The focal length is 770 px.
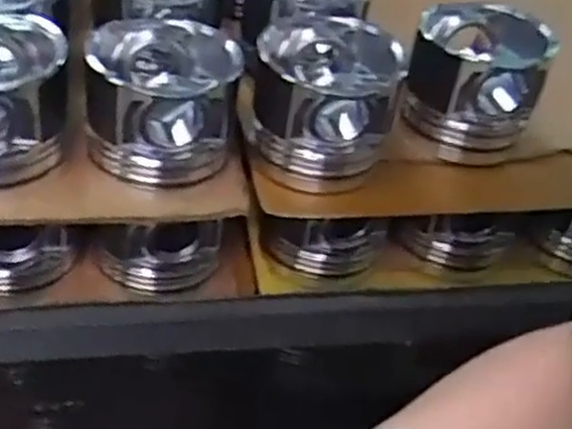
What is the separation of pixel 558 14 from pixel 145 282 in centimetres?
57.7

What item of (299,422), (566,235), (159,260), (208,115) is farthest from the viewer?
(299,422)

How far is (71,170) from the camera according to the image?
58.8 cm

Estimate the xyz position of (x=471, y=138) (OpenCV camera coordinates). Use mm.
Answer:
(154, -63, 648)

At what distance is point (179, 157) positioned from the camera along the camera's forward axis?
562 mm

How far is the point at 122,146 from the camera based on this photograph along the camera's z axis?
0.554m

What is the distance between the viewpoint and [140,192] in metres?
0.574

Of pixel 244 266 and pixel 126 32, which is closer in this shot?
pixel 126 32

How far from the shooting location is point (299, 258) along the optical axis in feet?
2.177

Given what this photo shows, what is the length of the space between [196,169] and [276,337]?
14.5 cm

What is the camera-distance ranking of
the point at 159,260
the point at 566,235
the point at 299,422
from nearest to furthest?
the point at 159,260 < the point at 566,235 < the point at 299,422

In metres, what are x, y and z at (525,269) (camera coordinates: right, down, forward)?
(0.231, 0.053, 0.753)

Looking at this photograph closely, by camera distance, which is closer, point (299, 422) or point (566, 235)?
point (566, 235)

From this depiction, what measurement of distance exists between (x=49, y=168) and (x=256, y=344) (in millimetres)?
211

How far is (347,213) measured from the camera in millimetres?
606

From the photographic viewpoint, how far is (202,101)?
551 millimetres

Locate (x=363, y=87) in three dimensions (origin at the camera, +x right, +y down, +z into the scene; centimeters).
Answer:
(5.7, -9.4, 57.3)

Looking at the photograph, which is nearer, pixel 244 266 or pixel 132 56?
pixel 132 56

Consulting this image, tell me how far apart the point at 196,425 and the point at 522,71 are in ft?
1.533

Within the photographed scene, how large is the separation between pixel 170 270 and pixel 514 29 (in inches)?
14.14

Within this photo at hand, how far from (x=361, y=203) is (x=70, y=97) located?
0.240 metres

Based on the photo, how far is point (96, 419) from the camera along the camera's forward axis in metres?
0.770

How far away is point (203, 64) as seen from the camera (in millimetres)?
622
